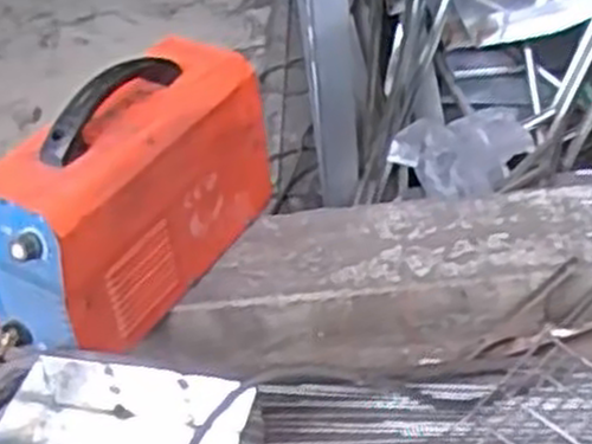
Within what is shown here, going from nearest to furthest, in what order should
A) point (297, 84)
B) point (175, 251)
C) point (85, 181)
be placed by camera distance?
point (85, 181) < point (175, 251) < point (297, 84)

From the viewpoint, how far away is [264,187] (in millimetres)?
1104

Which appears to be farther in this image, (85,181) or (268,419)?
(268,419)

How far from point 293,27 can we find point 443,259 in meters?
1.282

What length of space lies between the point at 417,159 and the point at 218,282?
1.420 feet

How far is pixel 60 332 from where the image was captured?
0.928m

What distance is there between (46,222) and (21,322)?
6.47 inches

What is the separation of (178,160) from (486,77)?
1006 millimetres

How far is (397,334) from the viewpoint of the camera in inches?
41.71

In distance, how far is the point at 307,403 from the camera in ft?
3.361

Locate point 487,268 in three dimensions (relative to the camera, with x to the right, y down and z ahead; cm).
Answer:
(20.8, 4.9, 102.3)

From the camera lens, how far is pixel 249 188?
1.074m

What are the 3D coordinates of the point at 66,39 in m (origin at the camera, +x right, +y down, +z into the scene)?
(-0.569, -0.453, 2.305)

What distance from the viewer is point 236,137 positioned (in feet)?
3.345

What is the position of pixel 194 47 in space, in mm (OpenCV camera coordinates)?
(-111, -190, 1013)

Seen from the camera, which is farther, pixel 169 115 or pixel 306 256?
pixel 306 256

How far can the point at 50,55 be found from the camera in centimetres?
227.4

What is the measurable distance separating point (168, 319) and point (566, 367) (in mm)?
431

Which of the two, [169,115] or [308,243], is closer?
[169,115]

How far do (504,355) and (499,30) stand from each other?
2.904ft

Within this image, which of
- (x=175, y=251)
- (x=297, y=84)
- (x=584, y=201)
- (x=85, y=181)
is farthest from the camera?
(x=297, y=84)

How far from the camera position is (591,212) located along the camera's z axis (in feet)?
3.528

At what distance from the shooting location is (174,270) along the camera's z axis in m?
0.986
